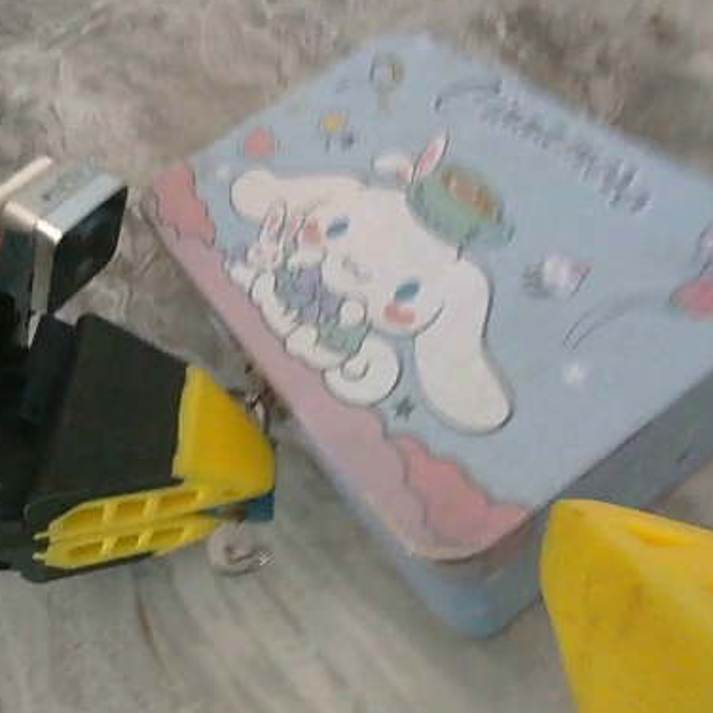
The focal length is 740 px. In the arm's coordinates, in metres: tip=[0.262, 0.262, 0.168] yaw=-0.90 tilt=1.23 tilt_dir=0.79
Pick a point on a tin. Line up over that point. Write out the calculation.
Tin: pixel (530, 281)
Where the gripper would land: below the picture
Gap right in the picture ≈ 0.054 m
Gap up in the picture ≈ 0.096 m
Picture right, in the arm's axes = (cos(yaw), sin(yaw)) = (cos(-0.90), sin(-0.90)) = (0.622, -0.783)
Picture up, in the arm's axes = (-sin(yaw), cos(yaw)) = (0.783, 0.622)
Move = gap right · picture right + gap up · picture up = 0.054 · (0.622, -0.783) + 0.096 · (0.783, 0.622) = (0.109, 0.017) m
Target = tip + move = (0.262, 0.262) + (0.109, 0.017) = (0.371, 0.279) m
Distance to move = √(0.109² + 0.017²) = 0.110 m
Already lined up (within 0.02 m)? 0.110 ≥ 0.02, so no
